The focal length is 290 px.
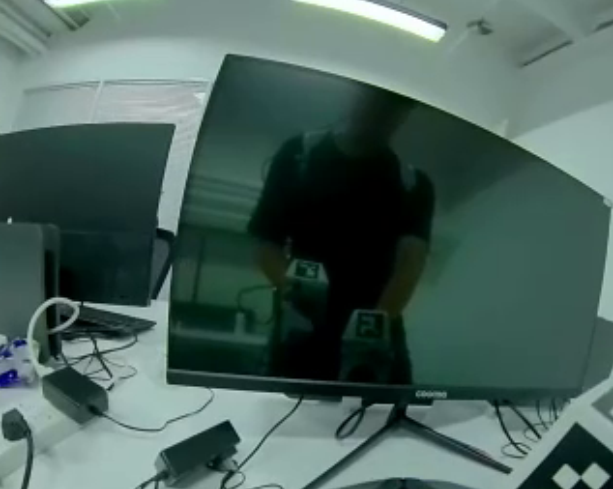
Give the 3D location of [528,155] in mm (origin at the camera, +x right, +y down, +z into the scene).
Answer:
(294, -148, 344)

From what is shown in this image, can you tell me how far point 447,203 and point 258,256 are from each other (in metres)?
0.220

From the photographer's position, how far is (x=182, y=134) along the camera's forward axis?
2828 mm

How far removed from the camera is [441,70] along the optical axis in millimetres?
2755

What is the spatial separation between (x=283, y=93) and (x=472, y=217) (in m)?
0.258

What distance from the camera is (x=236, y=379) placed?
298 millimetres

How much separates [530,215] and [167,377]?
1.610 feet

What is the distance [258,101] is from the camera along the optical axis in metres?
0.333

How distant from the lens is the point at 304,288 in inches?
12.24

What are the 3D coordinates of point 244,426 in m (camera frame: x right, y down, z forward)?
(-0.105, 0.253, 0.382)

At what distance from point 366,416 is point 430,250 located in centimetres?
29.8

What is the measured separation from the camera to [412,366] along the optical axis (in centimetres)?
30.4

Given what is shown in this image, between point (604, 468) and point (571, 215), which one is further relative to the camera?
point (571, 215)

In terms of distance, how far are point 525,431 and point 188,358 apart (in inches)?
22.19

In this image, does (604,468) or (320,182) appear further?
(320,182)

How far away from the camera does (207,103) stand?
333mm

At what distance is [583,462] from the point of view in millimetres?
54

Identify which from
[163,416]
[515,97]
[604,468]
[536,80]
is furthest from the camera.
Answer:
[515,97]

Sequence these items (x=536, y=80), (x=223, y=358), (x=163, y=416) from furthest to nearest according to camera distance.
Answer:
(x=536, y=80)
(x=163, y=416)
(x=223, y=358)

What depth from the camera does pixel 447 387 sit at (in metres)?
0.300

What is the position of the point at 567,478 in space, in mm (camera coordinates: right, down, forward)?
(95, 85, 56)

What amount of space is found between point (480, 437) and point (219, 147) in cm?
50.1

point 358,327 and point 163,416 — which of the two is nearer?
point 358,327
